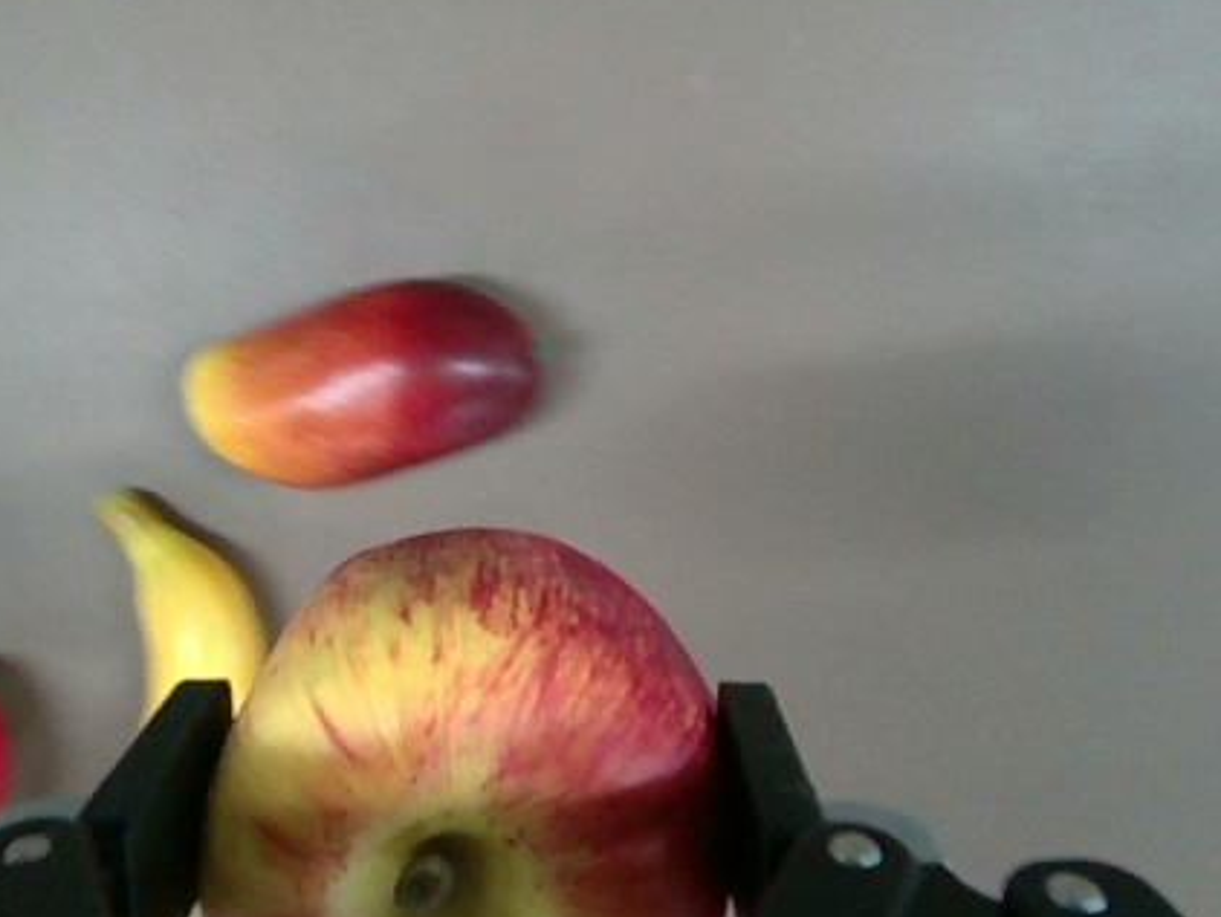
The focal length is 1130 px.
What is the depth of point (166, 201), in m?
0.41
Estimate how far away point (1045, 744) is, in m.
0.42
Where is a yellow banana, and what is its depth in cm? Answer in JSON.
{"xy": [195, 606], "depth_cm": 39.9}
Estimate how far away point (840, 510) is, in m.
0.42
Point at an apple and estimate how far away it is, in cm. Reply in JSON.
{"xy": [464, 791], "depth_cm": 12.2}
